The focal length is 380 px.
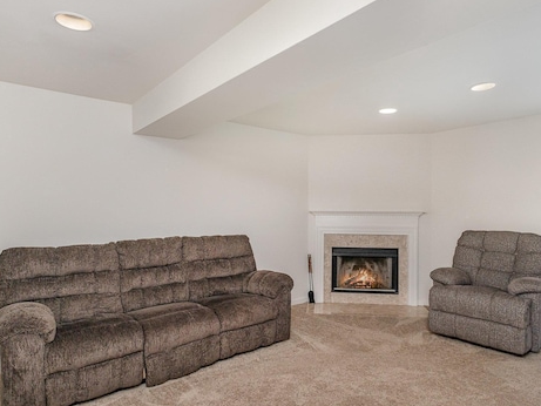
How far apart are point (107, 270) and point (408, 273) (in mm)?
3828

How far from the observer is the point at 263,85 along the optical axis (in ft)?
8.04

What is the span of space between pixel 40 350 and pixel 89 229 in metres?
1.38

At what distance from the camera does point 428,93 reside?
3.41m

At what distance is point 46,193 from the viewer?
11.0 ft

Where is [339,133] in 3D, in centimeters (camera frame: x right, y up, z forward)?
(94, 94, 519)

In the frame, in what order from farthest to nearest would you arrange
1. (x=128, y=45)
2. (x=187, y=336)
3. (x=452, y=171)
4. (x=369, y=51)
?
(x=452, y=171) > (x=187, y=336) > (x=128, y=45) > (x=369, y=51)

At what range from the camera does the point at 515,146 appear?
14.2 ft

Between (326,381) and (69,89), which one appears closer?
(326,381)

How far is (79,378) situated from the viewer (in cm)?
249

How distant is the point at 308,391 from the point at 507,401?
4.39 ft

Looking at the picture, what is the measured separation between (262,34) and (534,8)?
1.44 meters

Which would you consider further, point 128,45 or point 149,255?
point 149,255

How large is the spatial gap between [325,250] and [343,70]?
11.4 ft

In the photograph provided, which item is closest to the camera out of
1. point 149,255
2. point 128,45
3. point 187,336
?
point 128,45

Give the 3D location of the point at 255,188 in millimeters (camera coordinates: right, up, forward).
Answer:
(-190, 182, 4841)

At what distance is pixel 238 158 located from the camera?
185 inches

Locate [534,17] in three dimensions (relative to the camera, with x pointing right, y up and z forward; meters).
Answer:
(1.45, 1.02, 2.09)

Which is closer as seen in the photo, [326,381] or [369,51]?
[369,51]

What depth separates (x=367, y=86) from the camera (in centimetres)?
322

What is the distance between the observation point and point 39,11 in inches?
82.3

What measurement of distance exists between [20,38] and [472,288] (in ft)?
14.0

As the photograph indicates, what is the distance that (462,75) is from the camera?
9.72 ft
